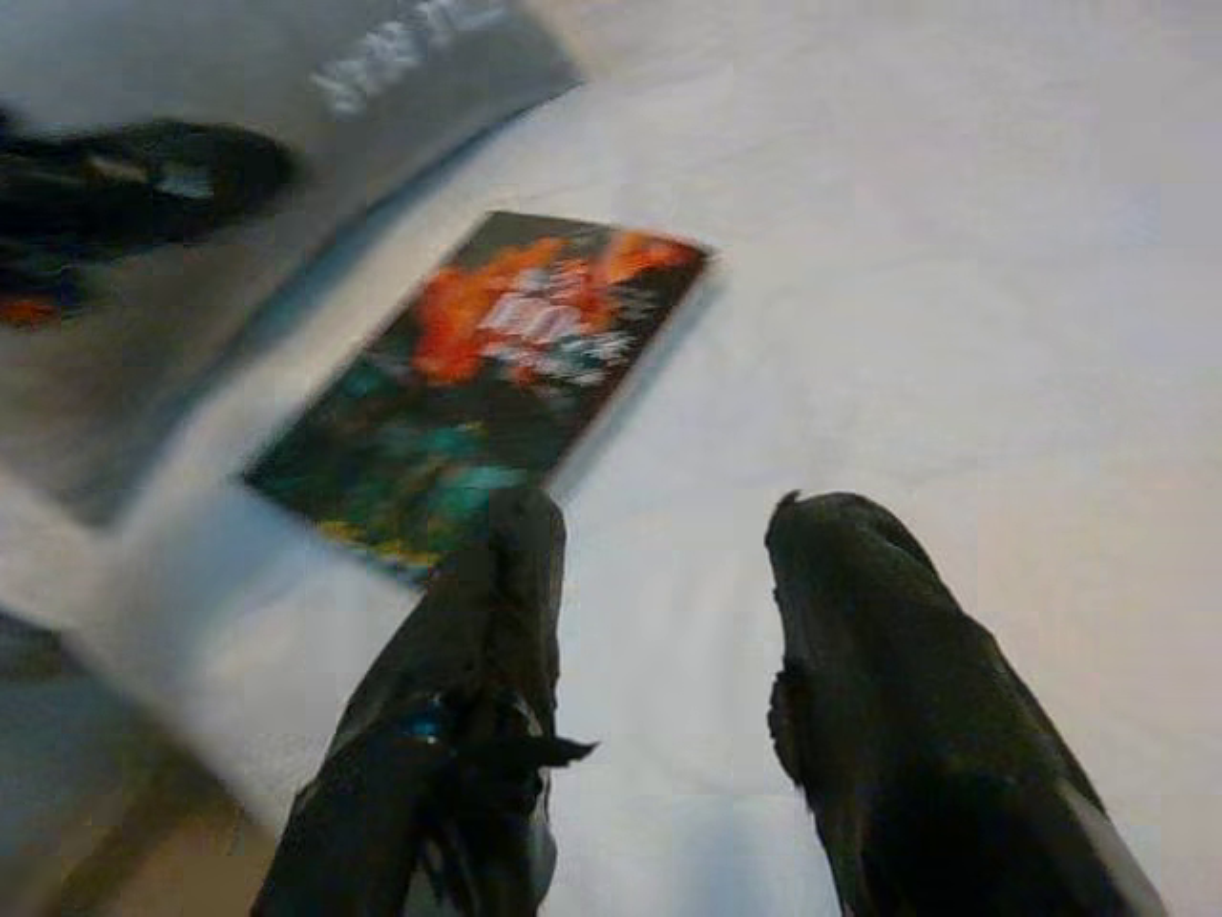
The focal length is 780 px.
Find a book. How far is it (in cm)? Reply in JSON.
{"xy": [499, 363], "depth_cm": 35.1}
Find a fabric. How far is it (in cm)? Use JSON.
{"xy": [957, 201], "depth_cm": 37.1}
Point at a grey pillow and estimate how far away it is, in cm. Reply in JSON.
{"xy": [371, 86], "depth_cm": 41.1}
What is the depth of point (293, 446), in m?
0.36
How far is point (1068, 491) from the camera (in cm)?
27.1
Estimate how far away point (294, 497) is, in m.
0.34
